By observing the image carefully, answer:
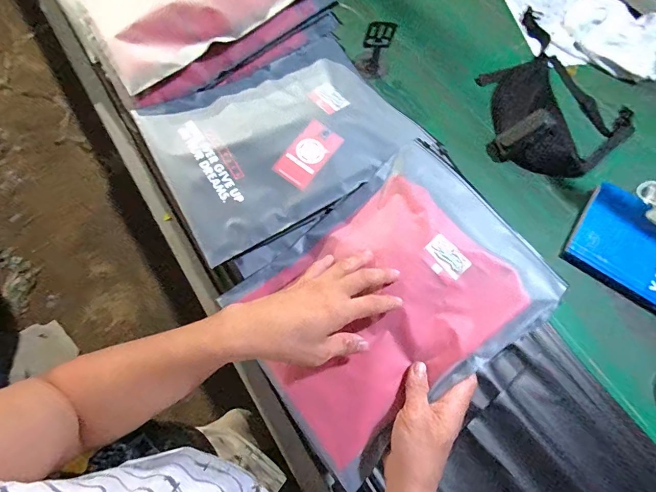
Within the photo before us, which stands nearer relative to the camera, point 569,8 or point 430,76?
point 430,76

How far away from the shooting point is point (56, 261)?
5.063 feet

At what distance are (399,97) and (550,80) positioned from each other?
33.5cm

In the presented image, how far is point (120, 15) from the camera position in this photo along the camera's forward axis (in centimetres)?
54.6

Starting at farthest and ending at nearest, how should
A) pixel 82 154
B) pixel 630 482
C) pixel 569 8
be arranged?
pixel 82 154 → pixel 569 8 → pixel 630 482

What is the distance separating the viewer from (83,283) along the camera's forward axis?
1565 mm

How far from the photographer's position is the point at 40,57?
6.659ft

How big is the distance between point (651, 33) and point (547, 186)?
1.605 feet

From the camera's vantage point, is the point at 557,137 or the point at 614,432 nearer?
the point at 614,432

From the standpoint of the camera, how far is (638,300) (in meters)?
0.623

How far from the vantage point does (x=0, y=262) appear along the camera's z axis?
1474mm

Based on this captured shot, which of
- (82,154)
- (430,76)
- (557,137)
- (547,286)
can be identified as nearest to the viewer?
(547,286)

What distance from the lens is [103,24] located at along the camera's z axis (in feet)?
1.764

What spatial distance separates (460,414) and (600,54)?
90.8 centimetres

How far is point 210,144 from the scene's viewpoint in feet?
1.508

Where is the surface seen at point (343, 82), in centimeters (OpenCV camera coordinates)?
(2.2, -22.9, 51.1)

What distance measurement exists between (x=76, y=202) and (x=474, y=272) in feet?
6.336

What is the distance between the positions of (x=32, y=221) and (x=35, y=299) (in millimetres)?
410

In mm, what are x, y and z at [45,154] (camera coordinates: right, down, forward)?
(-1304, -421, 1689)

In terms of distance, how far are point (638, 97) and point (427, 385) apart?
844 millimetres

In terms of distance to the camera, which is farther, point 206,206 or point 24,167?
point 24,167

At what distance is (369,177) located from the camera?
466mm

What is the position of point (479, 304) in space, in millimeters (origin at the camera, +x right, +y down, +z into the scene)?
(167, 64, 402)
